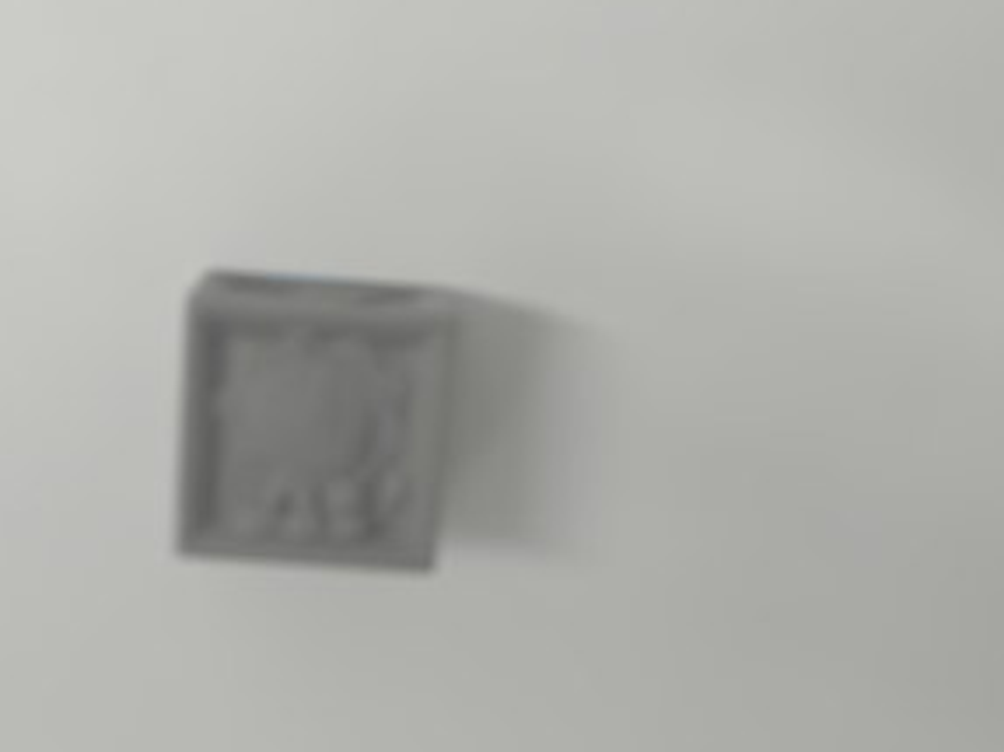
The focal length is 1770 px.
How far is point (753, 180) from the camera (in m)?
0.393
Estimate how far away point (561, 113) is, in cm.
38.9
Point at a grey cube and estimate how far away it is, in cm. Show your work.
Pixel: (316, 376)
Edges: (185, 411), (443, 430)
Apparent size = sqrt((443 - 185)**2 + (430 - 411)**2) = 259 px
Actual size ~ 5.2 cm
Depth = focal length * actual size / apparent size = 1770 * 5.2 / 259 = 35.5 cm
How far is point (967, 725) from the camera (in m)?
0.429
